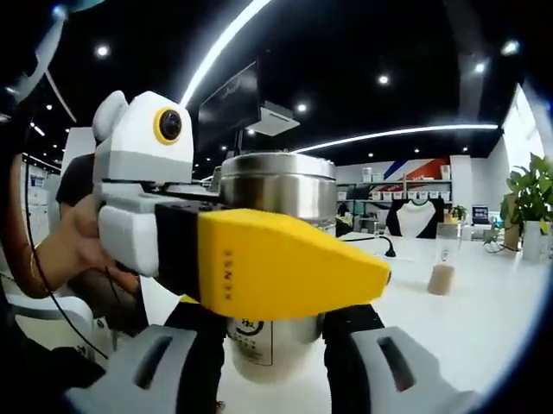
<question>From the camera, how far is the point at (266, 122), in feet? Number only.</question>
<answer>10.6</answer>
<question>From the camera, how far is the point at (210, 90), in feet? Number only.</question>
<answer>8.8</answer>
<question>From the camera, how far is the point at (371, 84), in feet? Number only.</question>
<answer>7.1</answer>
